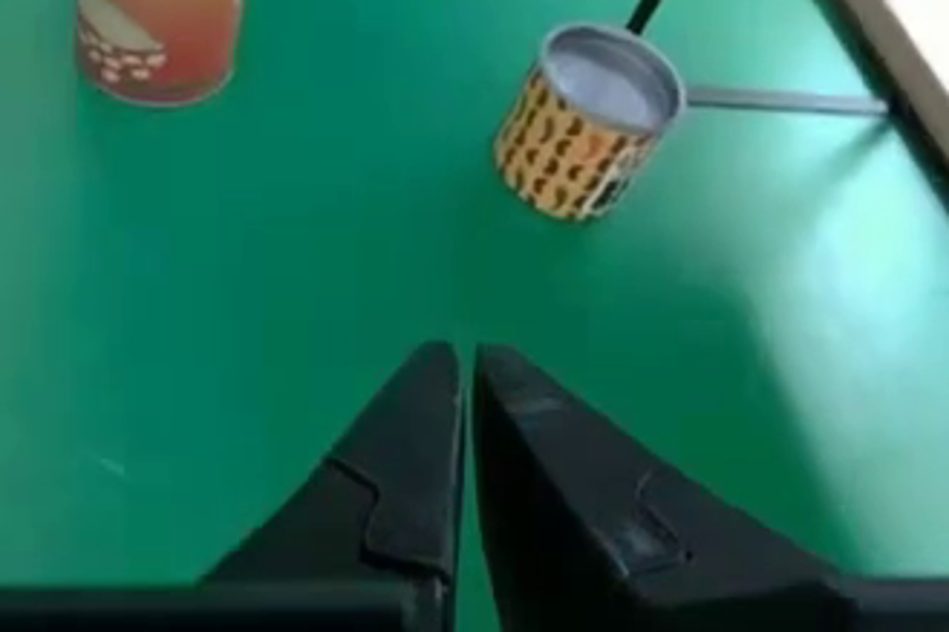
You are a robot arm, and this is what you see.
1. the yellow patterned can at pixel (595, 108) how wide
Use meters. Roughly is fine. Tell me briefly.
Looks like 0.06 m.
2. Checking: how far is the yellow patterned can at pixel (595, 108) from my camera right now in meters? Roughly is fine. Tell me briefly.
0.38 m from the camera.
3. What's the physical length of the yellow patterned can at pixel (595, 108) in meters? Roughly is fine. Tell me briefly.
Approximately 0.09 m.
